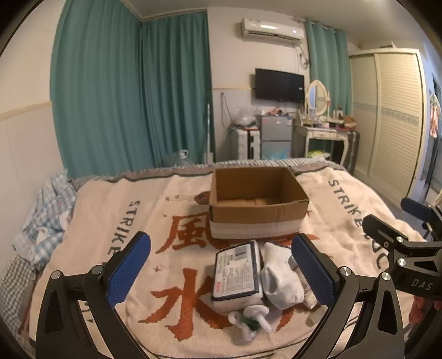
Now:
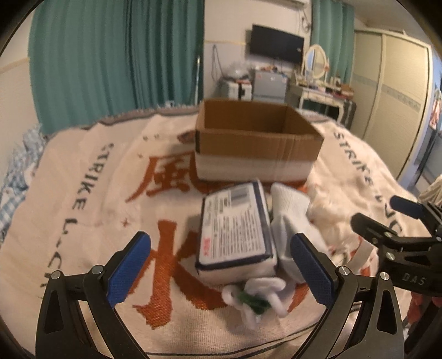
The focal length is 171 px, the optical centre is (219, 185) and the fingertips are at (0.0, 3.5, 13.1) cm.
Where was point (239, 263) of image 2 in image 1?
[238, 296]
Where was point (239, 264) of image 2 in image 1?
[239, 297]
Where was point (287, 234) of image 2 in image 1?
[269, 278]
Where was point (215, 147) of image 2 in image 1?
[224, 217]
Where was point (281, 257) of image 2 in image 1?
[266, 292]
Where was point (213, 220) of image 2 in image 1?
[223, 269]
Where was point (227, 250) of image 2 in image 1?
[231, 289]
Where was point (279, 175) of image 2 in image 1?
[275, 232]
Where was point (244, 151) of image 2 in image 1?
[245, 219]
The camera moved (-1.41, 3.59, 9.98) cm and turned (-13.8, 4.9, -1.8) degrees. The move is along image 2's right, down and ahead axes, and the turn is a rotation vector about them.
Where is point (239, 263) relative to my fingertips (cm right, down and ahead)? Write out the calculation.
In image 1: (238, 296)
Lens distortion: too large to triangulate
Depth ≈ 14.3 cm
Right of the camera ≈ 1.8 cm
Down from the camera ≈ 7.0 cm
From the fingertips = (right, down, depth) - fingertips = (1.8, 7.0, 14.3) - (0.0, 3.5, 13.1) = (1.8, 3.5, 1.2) cm
If I closed now, would that point be between the fingertips? no
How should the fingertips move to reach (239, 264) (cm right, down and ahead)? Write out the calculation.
In image 1: (239, 297)
Lens distortion: too large to triangulate
Depth ≈ 14.3 cm
Right of the camera ≈ 1.9 cm
Down from the camera ≈ 7.2 cm
From the fingertips = (right, down, depth) - fingertips = (1.9, 7.2, 14.3) - (0.0, 3.5, 13.1) = (1.9, 3.7, 1.2) cm
If I closed now, would that point be between the fingertips? no
